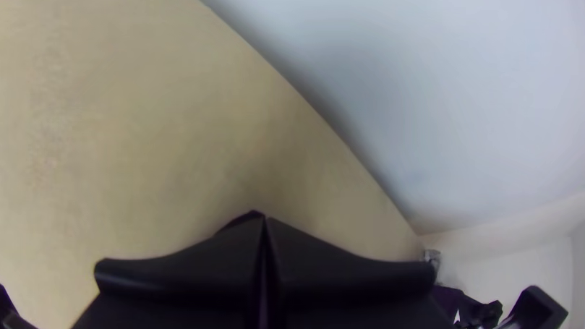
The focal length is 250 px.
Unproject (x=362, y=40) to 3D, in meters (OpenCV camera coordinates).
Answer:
(0.127, -0.212, 0.384)

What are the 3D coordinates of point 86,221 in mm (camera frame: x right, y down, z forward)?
(-108, 32, 97)

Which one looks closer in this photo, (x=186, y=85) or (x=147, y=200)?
(x=147, y=200)

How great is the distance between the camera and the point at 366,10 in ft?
1.096

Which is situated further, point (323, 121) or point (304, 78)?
point (304, 78)

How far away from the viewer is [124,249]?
110 millimetres

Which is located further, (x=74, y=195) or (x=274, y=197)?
(x=274, y=197)

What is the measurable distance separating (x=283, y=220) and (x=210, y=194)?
0.077 m

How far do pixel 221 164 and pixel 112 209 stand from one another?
0.086 m

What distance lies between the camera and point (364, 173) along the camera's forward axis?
0.382 m

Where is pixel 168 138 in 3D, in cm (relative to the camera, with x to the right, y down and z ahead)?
(-8.1, -1.7, 14.8)

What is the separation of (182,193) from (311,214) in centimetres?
13.9

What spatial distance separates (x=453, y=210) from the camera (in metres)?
0.853

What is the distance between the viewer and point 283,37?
0.405 meters

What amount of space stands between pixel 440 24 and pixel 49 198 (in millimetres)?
509

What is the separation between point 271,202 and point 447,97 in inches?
17.48

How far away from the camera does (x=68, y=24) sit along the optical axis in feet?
0.310

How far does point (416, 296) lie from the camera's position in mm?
43

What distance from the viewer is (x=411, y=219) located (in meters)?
0.977

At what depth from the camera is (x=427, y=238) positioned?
44.33 inches

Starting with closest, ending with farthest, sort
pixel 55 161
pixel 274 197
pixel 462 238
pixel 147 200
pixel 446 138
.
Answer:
1. pixel 55 161
2. pixel 147 200
3. pixel 274 197
4. pixel 446 138
5. pixel 462 238

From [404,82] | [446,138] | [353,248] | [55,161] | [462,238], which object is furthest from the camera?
[462,238]
